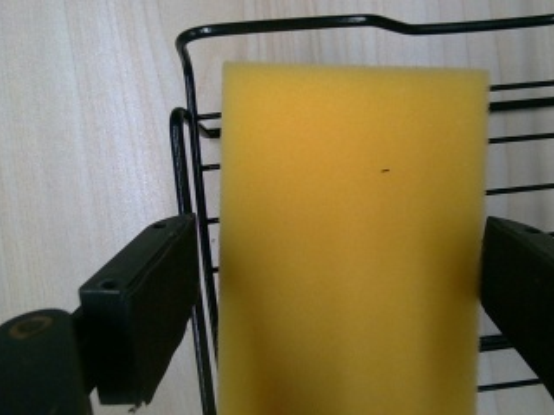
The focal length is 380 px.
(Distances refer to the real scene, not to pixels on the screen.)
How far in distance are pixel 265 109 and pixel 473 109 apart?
0.176 ft

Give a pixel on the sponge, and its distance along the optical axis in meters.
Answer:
(350,215), 0.096 meters

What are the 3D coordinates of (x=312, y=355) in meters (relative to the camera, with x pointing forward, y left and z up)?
(0.097, -0.009, -0.038)

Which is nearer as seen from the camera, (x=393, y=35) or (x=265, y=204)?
(x=265, y=204)

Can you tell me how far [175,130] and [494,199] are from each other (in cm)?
13.9

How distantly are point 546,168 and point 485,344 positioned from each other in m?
0.085

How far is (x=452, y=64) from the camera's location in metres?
0.161

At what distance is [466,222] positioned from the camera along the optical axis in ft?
0.291

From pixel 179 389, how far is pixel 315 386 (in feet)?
0.324

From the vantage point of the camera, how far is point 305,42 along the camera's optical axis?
16.2cm

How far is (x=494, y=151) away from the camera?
0.535 ft

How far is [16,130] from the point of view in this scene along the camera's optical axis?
168 millimetres

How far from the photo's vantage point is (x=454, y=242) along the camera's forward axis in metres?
0.094

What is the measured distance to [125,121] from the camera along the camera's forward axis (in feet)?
0.546

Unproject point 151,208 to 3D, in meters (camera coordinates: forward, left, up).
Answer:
(0.168, 0.055, 0.000)

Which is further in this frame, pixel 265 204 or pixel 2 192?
pixel 2 192

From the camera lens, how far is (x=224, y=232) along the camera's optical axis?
0.088m

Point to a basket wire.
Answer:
(191, 87)

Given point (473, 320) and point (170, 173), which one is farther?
point (170, 173)
